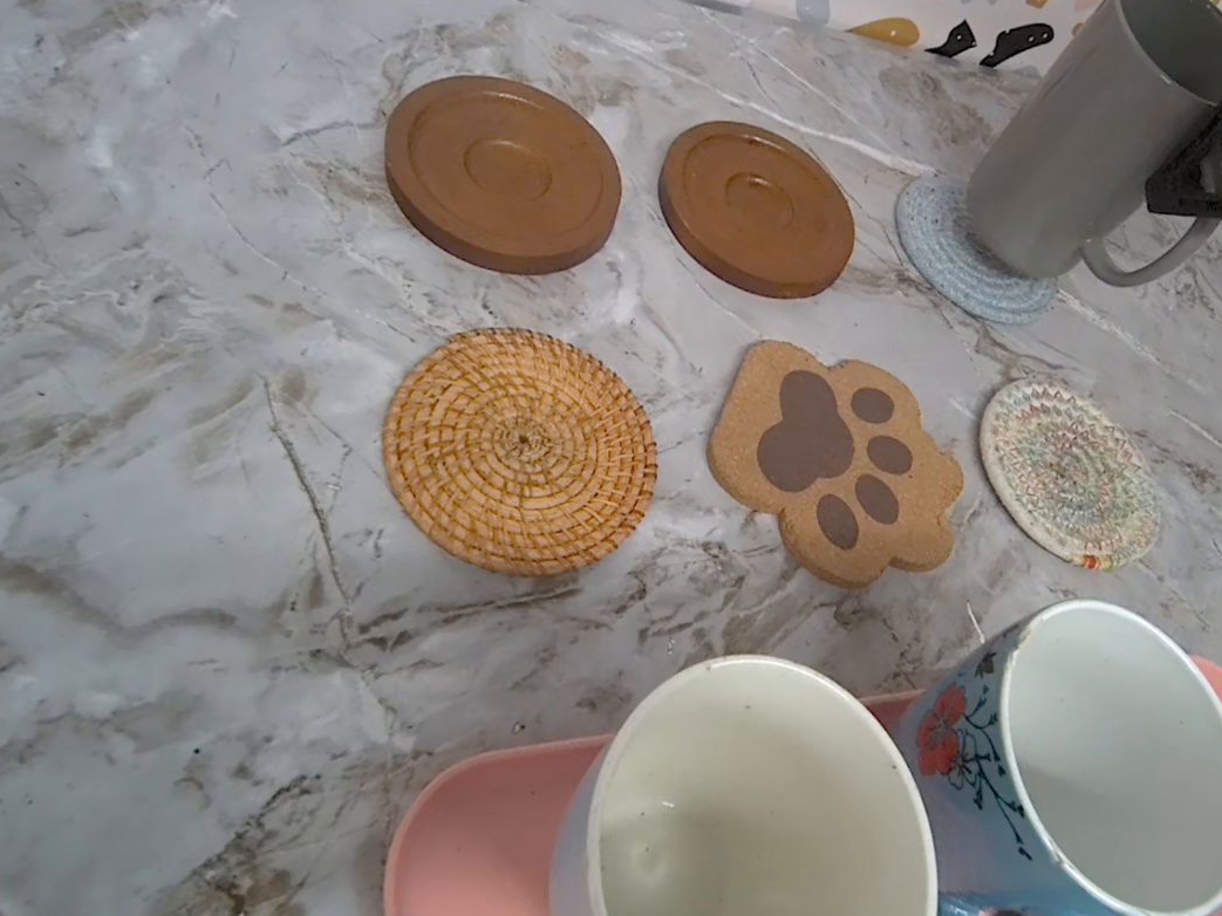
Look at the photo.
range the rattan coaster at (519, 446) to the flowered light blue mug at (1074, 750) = 22.3 centimetres
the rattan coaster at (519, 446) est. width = 10.5 centimetres
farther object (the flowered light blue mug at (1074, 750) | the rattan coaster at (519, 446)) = The rattan coaster
